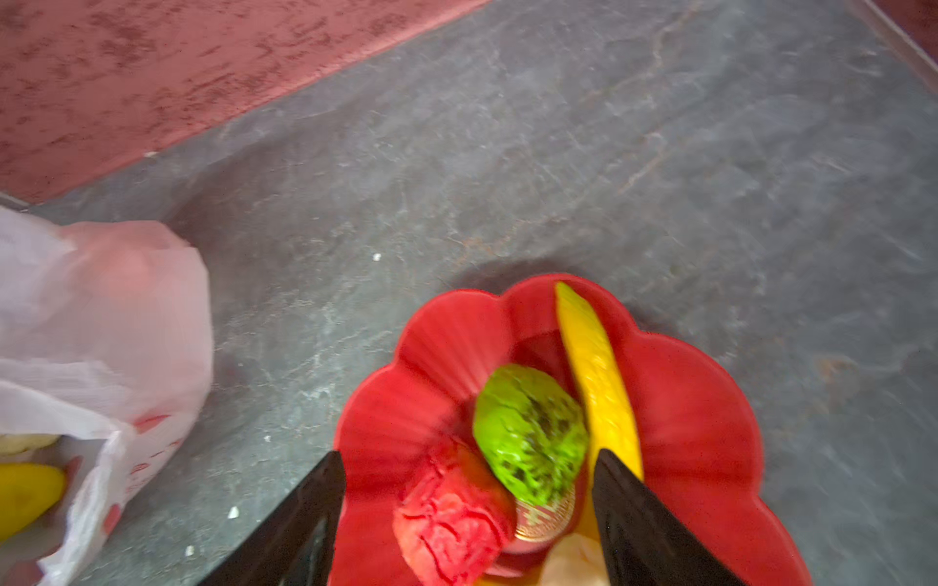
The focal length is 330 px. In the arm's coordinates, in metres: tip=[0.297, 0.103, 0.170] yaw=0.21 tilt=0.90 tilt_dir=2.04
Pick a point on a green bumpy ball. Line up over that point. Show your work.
Green bumpy ball: pixel (529, 430)
Where the gripper would land: (512, 452)
Error right in the image ≈ 0.010 m
Error up in the image ≈ 0.010 m
Image right, in the arm's axes = (cos(yaw), sin(yaw)) = (cos(0.21), sin(0.21)) = (0.978, 0.208)
Image up, in the arm's axes = (-sin(yaw), cos(yaw)) = (-0.208, 0.978)
Move = error right · image right + error up · image up = 0.010 · (0.978, 0.208) + 0.010 · (-0.208, 0.978) = (0.008, 0.012) m
Goal = tip + move = (0.297, 0.103) + (0.008, 0.012) = (0.305, 0.115) m
Distance to move = √(0.008² + 0.012²) = 0.014 m
Already lined up (within 0.02 m)? 0.014 < 0.02, so yes
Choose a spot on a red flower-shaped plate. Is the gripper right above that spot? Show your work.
Red flower-shaped plate: pixel (470, 332)
Where the gripper would land: (512, 452)
Error right in the image ≈ -0.033 m
Error up in the image ≈ 0.072 m
Image right, in the arm's axes = (cos(yaw), sin(yaw)) = (cos(0.21), sin(0.21)) = (0.978, 0.208)
Image up, in the arm's axes = (-sin(yaw), cos(yaw)) = (-0.208, 0.978)
Move = error right · image right + error up · image up = -0.033 · (0.978, 0.208) + 0.072 · (-0.208, 0.978) = (-0.047, 0.064) m
Goal = tip + move = (0.297, 0.103) + (-0.047, 0.064) = (0.250, 0.167) m
Distance to move = √((-0.047)² + 0.064²) = 0.079 m
Lined up (within 0.02 m)? 0.079 ≥ 0.02, so no
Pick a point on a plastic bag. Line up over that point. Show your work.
Plastic bag: pixel (105, 318)
Where the gripper would land: (512, 452)
Error right in the image ≈ -0.277 m
Error up in the image ≈ 0.081 m
Image right, in the arm's axes = (cos(yaw), sin(yaw)) = (cos(0.21), sin(0.21)) = (0.978, 0.208)
Image up, in the arm's axes = (-sin(yaw), cos(yaw)) = (-0.208, 0.978)
Move = error right · image right + error up · image up = -0.277 · (0.978, 0.208) + 0.081 · (-0.208, 0.978) = (-0.288, 0.022) m
Goal = tip + move = (0.297, 0.103) + (-0.288, 0.022) = (0.009, 0.125) m
Distance to move = √((-0.288)² + 0.022²) = 0.289 m
Already lined up (within 0.02 m)? 0.289 ≥ 0.02, so no
